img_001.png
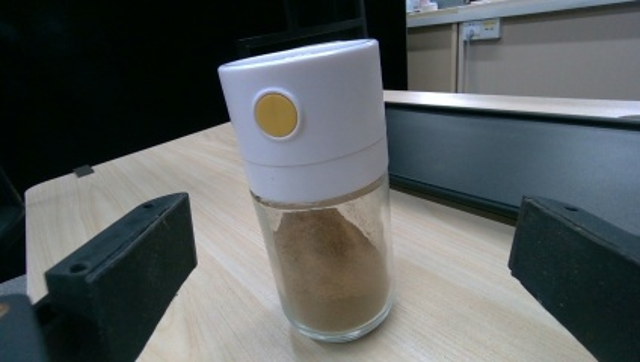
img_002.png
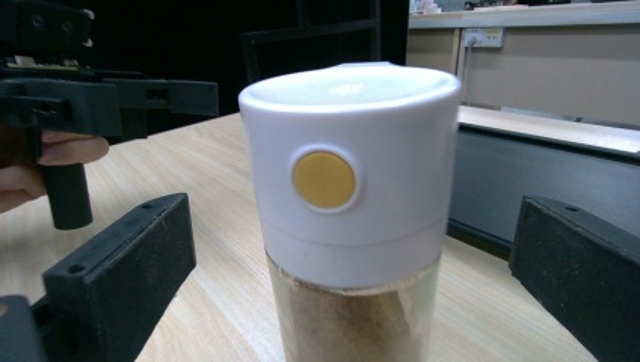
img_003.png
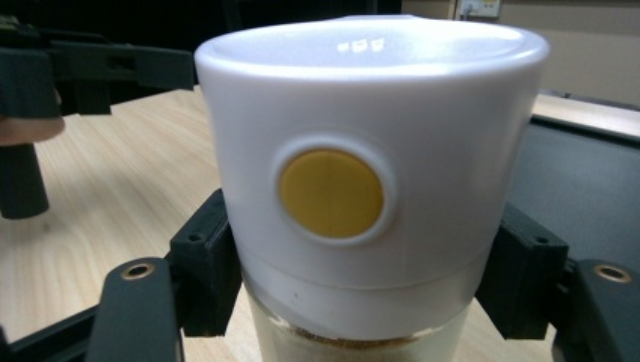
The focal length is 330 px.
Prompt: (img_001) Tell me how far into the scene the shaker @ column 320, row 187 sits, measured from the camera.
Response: ~127 mm

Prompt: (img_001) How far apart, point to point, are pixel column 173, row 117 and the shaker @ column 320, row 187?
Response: ~1332 mm

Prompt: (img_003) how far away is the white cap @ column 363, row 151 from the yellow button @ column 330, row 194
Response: ~9 mm

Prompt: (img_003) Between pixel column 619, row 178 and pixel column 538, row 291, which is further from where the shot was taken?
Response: pixel column 619, row 178

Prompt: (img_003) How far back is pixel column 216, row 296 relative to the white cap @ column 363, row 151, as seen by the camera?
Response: ~26 mm

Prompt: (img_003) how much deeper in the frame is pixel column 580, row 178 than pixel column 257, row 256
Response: ~221 mm

